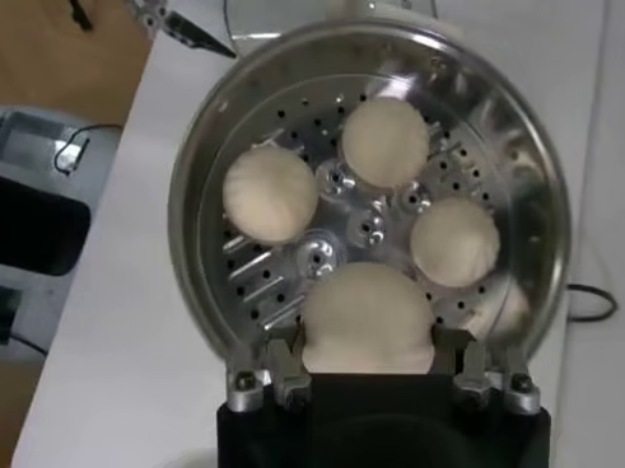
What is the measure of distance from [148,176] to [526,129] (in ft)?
1.337

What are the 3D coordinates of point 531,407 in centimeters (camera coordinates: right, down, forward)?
(7.6, 6.0, 13.7)

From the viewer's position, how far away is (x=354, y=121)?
0.346m

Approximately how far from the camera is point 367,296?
227 millimetres

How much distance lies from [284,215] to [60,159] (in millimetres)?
900

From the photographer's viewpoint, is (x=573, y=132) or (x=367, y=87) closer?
(x=367, y=87)

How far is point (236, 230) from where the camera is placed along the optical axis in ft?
1.156

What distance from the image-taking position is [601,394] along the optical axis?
49.1cm

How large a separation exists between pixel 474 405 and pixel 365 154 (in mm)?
238

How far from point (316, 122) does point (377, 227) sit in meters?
0.110

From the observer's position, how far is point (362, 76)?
0.374 m

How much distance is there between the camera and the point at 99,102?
4.204ft

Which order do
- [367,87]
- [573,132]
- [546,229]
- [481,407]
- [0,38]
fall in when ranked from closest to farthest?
[481,407]
[546,229]
[367,87]
[573,132]
[0,38]

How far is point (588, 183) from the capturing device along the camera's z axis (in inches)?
21.23

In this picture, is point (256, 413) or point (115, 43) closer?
point (256, 413)

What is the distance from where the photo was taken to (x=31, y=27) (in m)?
1.304

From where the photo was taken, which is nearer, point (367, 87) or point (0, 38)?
point (367, 87)

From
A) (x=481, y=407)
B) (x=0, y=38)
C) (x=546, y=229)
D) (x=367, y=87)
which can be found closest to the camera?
(x=481, y=407)

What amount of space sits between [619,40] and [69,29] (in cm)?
142.4

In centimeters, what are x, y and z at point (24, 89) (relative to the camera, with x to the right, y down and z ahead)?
(-82.7, -41.8, 127.8)

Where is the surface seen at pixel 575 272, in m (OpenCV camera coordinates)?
(0.347, 0.051, 0.518)

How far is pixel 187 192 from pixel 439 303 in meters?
0.223

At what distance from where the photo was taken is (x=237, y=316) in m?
0.341
